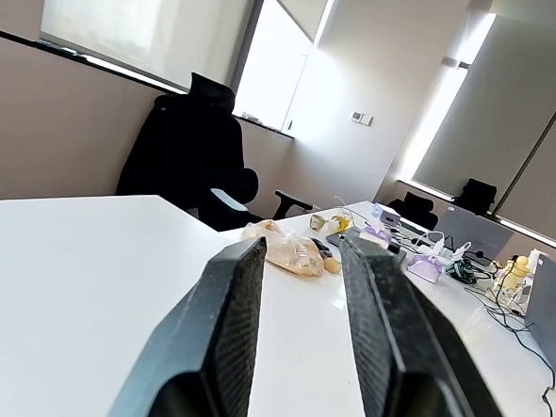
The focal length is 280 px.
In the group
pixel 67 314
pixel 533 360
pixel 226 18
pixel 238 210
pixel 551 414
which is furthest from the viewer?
pixel 226 18

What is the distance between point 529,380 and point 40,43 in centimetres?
159.2

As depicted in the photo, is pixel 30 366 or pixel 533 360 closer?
pixel 30 366

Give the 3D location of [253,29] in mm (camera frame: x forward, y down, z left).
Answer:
(1773, -1052, 144)

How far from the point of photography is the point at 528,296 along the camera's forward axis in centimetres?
89.1

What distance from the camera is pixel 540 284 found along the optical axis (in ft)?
2.618

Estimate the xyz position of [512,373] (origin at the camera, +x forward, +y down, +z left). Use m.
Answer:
(0.544, 0.342, -0.485)

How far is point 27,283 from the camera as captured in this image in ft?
1.151

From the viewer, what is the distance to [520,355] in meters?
0.633

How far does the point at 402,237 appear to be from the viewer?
51.97 inches

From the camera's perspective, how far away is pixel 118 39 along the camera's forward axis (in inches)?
49.52

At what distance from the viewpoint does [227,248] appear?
0.282ft

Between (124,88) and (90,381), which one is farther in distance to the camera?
(124,88)

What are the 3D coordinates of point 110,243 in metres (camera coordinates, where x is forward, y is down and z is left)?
(0.482, 0.058, 0.271)

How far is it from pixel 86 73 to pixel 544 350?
1.669 metres

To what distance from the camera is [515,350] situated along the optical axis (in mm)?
652

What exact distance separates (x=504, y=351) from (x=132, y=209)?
35.32 inches

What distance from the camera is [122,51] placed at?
1.291 m

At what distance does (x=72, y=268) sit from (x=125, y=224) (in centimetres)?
16.1

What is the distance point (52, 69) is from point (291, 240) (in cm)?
99.8

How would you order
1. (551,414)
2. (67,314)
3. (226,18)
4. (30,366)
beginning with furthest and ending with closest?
(226,18)
(551,414)
(67,314)
(30,366)

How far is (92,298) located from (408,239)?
127.8 centimetres

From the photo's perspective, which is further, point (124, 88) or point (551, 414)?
point (124, 88)
